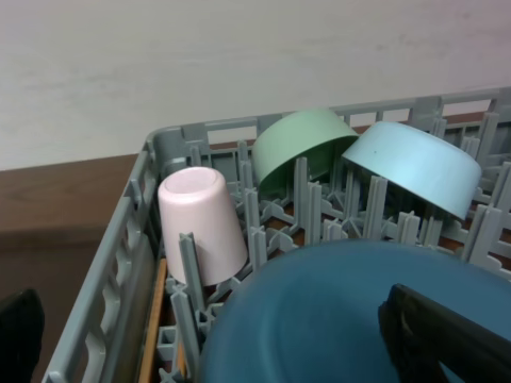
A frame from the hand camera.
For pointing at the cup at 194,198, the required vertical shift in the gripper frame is down.
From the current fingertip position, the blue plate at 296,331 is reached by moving 41 millimeters right, 52 millimeters down and 44 millimeters forward.
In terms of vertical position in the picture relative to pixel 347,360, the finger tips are further up.
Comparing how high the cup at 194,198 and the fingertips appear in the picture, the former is higher.
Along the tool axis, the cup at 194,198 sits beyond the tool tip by 168 millimeters.
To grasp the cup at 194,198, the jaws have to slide left.
